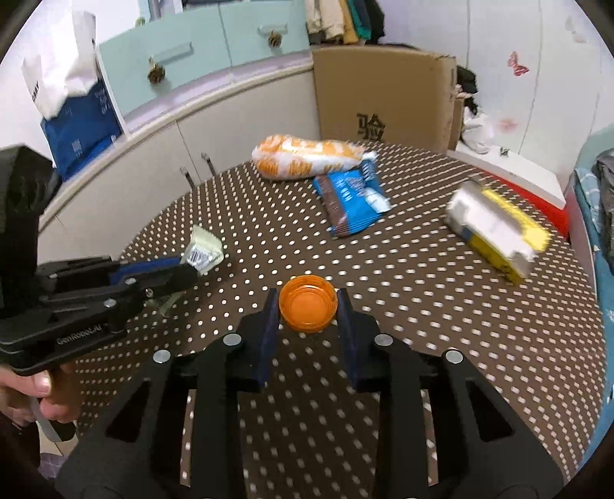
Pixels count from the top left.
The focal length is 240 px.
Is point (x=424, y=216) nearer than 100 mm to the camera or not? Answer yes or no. No
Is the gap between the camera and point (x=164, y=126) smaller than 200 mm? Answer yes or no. No
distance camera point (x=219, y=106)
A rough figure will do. Approximately 535 mm
